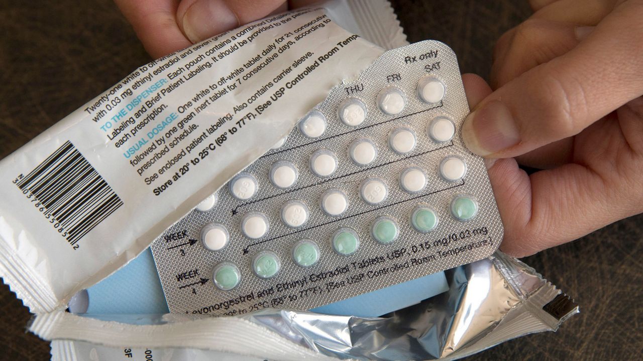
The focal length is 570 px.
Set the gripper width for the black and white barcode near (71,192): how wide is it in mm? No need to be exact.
21 millimeters.
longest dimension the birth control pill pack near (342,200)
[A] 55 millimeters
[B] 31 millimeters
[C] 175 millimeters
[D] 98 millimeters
D
